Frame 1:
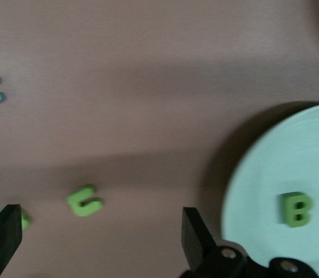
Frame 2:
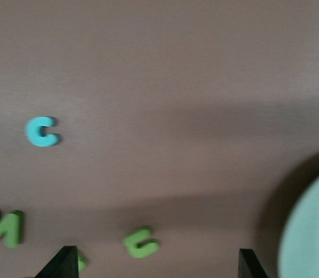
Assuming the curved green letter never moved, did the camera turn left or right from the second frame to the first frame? right
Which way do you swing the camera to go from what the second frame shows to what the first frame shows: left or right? right
